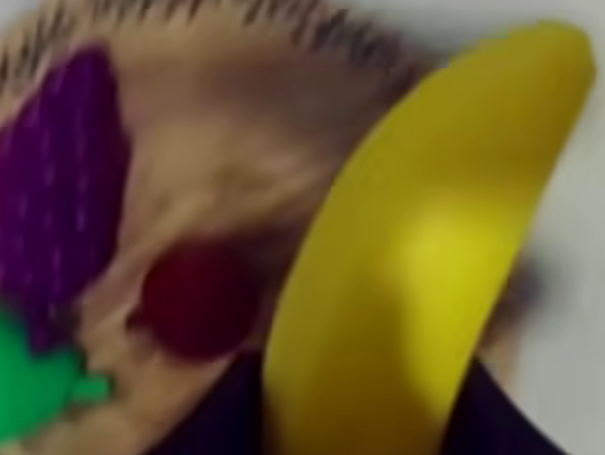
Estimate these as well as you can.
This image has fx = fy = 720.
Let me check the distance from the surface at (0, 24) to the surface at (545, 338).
Looks like 297mm.
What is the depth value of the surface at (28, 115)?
That's 277mm.
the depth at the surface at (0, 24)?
325mm.
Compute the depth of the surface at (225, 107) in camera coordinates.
304mm, roughly.
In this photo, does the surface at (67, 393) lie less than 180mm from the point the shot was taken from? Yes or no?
no
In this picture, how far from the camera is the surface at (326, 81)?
The surface at (326, 81) sits about 293mm away.
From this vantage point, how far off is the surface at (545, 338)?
291mm from the camera.
